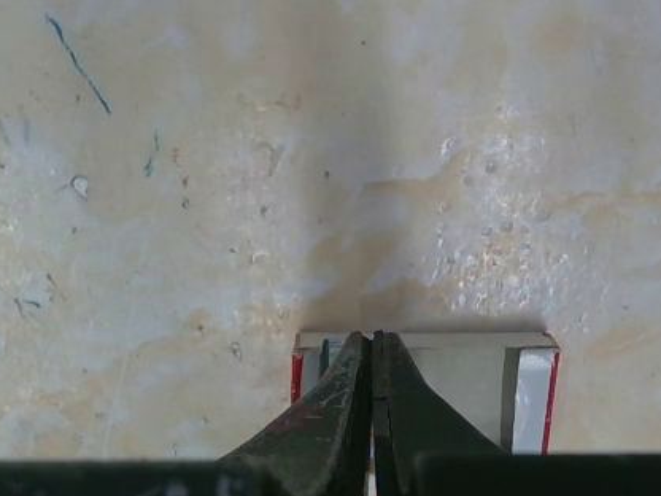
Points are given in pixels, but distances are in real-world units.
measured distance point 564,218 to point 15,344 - 14.7 cm
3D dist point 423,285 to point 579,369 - 5.0 cm
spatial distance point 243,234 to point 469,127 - 6.2 cm
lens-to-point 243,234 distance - 16.0 cm
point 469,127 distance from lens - 14.9 cm
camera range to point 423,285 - 16.0 cm
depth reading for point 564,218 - 15.3 cm
